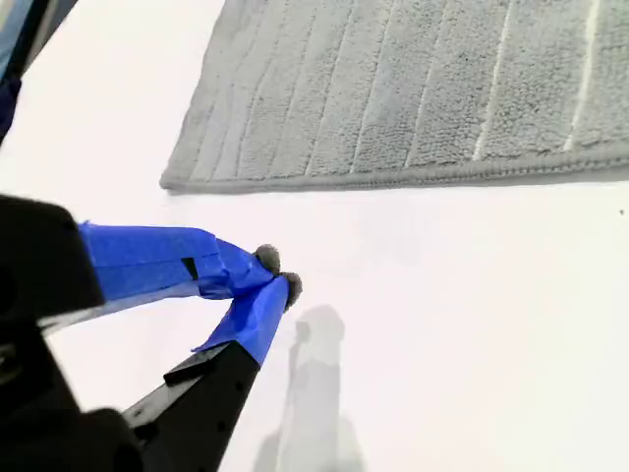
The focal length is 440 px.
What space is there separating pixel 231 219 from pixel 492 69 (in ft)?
0.423

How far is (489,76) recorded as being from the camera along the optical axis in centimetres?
14.6

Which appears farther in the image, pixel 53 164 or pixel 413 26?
pixel 53 164

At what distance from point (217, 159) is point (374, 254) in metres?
0.122

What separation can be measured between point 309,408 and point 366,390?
0.94 inches

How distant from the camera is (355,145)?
6.98 inches

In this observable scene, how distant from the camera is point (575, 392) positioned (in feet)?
0.357

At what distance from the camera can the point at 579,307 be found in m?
0.113

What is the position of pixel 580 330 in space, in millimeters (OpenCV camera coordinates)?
(66, 24, 112)

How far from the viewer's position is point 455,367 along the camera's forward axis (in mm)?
128

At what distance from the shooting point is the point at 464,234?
0.451ft

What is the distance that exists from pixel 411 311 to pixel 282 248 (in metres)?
0.066

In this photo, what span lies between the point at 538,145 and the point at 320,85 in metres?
0.105

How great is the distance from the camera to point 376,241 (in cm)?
15.7

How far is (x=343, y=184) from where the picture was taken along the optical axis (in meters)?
0.176

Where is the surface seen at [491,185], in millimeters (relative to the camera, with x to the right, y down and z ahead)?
(53, -15, 137)

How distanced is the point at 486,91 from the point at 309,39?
0.105 metres

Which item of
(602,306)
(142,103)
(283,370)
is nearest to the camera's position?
(602,306)

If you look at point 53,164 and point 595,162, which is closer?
point 595,162

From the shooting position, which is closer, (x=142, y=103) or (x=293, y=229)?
(x=293, y=229)

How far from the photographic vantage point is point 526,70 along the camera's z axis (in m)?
0.138

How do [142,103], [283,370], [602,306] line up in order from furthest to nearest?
[142,103] > [283,370] > [602,306]

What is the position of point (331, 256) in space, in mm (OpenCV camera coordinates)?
(5, 8, 168)
